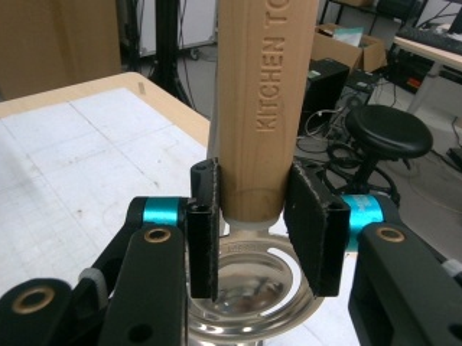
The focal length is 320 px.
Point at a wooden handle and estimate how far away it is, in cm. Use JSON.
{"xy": [266, 26], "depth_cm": 7.9}
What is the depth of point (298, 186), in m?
0.093
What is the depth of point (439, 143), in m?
2.033
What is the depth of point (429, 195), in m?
1.625
